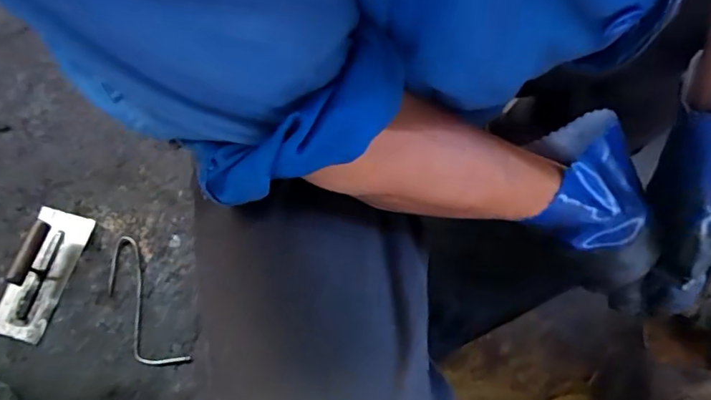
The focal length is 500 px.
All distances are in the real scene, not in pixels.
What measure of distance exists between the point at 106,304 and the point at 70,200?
0.19 m

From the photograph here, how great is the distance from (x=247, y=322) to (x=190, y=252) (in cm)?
51.8

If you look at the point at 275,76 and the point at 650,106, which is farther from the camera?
the point at 650,106

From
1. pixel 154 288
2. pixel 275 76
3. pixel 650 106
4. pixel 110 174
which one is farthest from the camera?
pixel 110 174

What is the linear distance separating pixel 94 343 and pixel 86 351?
0.61 inches

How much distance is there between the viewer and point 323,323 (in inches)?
10.17

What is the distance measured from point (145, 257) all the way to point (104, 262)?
2.47 inches

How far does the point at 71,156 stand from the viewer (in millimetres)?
803

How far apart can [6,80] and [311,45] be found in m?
0.93

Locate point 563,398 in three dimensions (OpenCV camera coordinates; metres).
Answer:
(0.278, 0.271, 0.707)

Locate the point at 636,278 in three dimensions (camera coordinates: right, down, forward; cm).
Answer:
(24.8, 7.2, 48.0)

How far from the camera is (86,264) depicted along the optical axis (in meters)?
0.73

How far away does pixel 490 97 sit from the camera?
336mm

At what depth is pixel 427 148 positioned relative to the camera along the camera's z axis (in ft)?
1.08

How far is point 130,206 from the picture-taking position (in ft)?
2.51

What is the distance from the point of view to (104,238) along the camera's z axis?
0.74 m

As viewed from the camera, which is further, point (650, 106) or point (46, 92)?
point (46, 92)

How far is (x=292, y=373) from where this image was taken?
0.24m

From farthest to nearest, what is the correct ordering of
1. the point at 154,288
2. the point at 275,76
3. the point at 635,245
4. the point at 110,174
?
the point at 110,174 → the point at 154,288 → the point at 635,245 → the point at 275,76

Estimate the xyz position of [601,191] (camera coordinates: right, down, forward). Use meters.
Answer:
(0.193, -0.005, 0.430)

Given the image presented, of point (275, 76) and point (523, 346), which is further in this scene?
point (523, 346)

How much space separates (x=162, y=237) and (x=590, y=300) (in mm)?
638

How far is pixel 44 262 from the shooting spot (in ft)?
2.36
